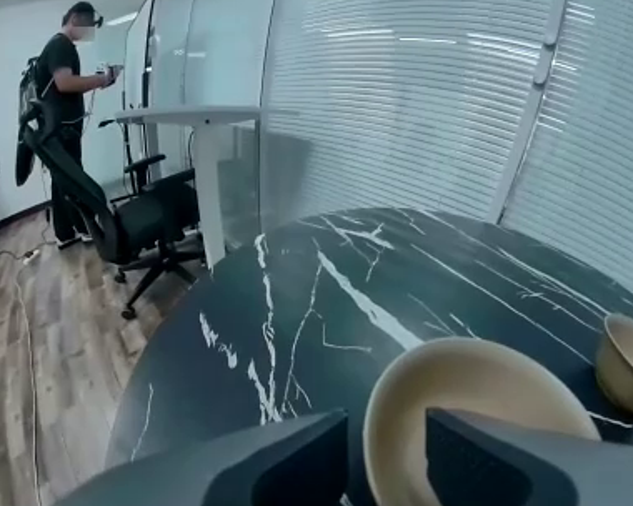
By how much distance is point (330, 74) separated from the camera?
844mm

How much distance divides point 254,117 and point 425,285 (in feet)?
2.85

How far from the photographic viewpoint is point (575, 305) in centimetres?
22.6

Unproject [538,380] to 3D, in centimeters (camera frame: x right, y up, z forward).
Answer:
(11.4, -6.6, 8.7)

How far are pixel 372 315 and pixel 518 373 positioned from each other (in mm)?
127

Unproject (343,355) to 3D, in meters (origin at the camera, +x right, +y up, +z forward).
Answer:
(0.018, -0.073, 0.169)

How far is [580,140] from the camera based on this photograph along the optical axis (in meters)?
0.38

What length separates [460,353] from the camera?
0.11m

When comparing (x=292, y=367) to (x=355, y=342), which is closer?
(x=292, y=367)

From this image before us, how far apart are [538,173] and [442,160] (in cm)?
27.2

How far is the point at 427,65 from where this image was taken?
1.959ft

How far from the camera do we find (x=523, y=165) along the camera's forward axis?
504mm

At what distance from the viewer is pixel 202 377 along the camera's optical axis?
150mm

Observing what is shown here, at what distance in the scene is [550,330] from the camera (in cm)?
18.5

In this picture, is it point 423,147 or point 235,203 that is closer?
point 423,147

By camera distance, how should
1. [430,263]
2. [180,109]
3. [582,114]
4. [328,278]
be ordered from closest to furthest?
[328,278] < [430,263] < [582,114] < [180,109]

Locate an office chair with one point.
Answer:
(132, 217)

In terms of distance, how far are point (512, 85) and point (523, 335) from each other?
64.1 centimetres
